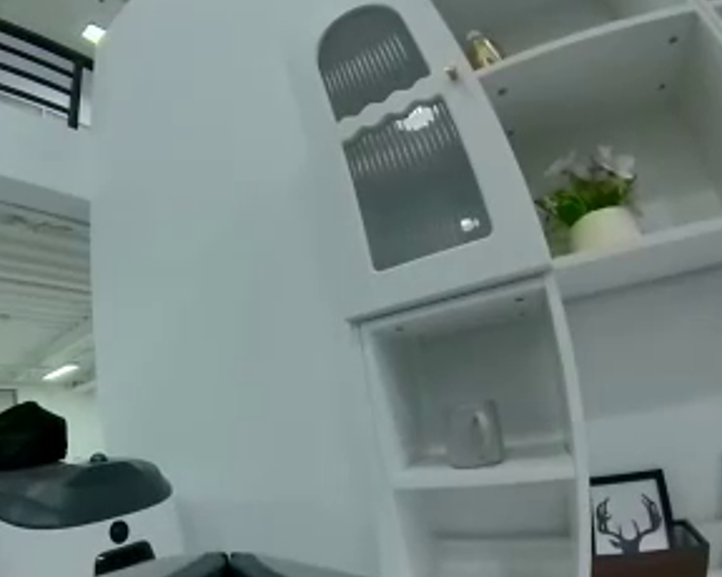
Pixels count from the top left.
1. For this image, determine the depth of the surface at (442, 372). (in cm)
77.5
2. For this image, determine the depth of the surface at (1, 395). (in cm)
387.7
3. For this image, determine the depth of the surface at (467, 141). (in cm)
58.6
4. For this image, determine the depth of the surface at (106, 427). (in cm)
125.1
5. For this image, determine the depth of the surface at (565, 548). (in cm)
59.4
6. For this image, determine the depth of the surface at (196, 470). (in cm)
99.8
